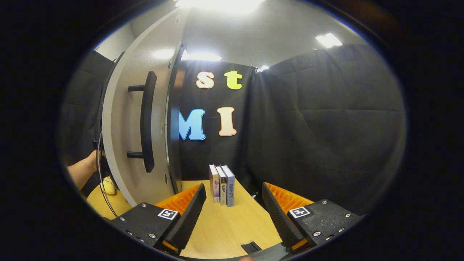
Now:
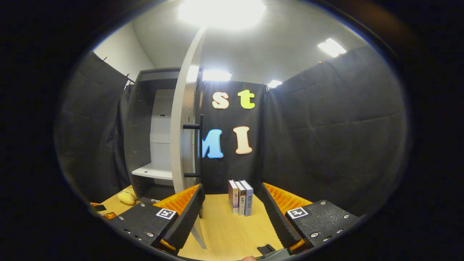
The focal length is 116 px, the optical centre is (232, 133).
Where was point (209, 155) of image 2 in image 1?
[190, 136]
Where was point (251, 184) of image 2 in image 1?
[233, 170]
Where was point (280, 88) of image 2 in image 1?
[270, 70]
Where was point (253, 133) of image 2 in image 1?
[238, 115]
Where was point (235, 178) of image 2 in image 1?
[216, 162]
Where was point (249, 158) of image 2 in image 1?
[233, 141]
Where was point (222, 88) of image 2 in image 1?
[208, 68]
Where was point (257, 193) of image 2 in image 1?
[241, 181]
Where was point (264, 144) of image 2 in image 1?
[249, 127]
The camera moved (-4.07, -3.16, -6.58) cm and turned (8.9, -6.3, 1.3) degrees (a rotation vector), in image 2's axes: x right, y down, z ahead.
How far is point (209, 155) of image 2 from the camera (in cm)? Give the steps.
Same point in image 1: (190, 136)
Lens distortion: small
Corrected for the turn = (190, 136) rotated by (-8.9, 6.3, -1.3) degrees = (204, 155)
Shift in x = 204 - 209 = -5 px, too small to triangulate
Estimated depth ≈ 104.3 cm
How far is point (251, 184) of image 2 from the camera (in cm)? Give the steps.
Same point in image 1: (233, 170)
Lens distortion: too large to triangulate
Estimated depth ≈ 105.6 cm
